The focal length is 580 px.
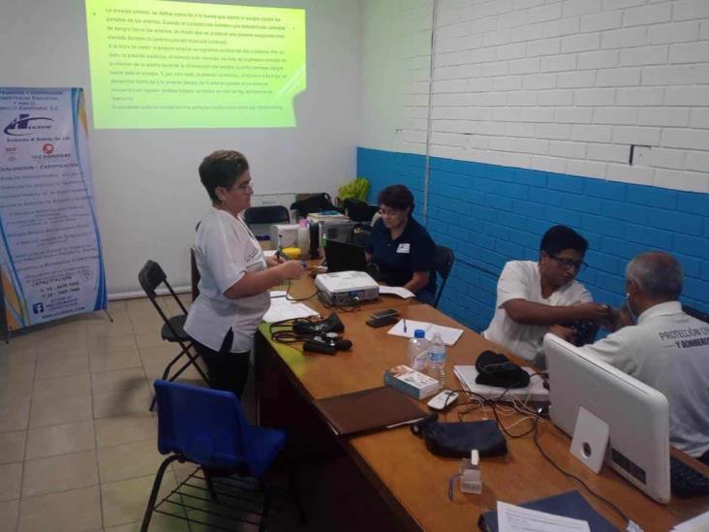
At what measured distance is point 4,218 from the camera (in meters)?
4.20

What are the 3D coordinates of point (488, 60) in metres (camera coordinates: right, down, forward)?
(0.91, -1.39, 3.92)

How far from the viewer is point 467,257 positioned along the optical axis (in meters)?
4.29

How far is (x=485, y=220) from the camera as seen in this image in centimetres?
407

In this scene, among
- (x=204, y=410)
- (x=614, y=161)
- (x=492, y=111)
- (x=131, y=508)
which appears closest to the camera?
(x=204, y=410)

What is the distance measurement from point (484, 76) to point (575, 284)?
78.2 inches

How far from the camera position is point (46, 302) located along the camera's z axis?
4.49m

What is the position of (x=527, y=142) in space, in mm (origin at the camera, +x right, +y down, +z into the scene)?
(1083, -770, 3623)

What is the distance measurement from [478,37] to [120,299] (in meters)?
3.77

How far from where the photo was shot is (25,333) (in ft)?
14.7

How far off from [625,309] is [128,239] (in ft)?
14.0

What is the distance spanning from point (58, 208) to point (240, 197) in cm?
273

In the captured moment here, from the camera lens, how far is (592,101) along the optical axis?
10.2 ft

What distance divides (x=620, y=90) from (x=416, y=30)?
223cm

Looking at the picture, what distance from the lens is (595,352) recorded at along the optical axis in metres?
1.78

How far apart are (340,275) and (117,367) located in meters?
1.86

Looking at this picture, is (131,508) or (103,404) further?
(103,404)

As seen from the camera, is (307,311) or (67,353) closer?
(307,311)

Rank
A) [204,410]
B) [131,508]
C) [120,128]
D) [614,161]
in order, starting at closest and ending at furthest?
[204,410], [131,508], [614,161], [120,128]

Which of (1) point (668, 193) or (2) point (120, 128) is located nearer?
(1) point (668, 193)

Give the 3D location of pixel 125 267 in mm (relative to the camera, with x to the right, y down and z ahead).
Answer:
(-2083, 18, 5262)

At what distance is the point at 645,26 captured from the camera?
2.77m

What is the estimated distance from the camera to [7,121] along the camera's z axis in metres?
4.12
